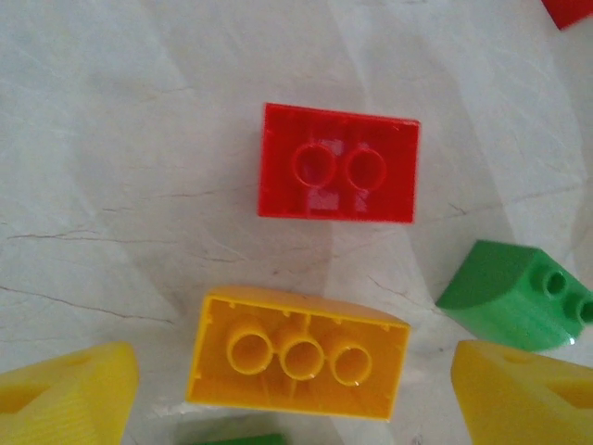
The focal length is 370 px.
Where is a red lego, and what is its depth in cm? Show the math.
Pixel: (338, 166)
Opposite edges: (262, 159), (415, 170)
Span in pixels = √((415 − 262)² + (170 − 159)²) = 153 px
True span ≈ 4.7 cm
Depth = focal length × true span / span in pixels = 370 × 4.7 / 153 = 11.4 cm
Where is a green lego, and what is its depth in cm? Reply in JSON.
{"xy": [510, 294], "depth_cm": 11.4}
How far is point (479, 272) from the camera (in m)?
0.13
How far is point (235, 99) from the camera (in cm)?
12.1
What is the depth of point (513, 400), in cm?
6.9
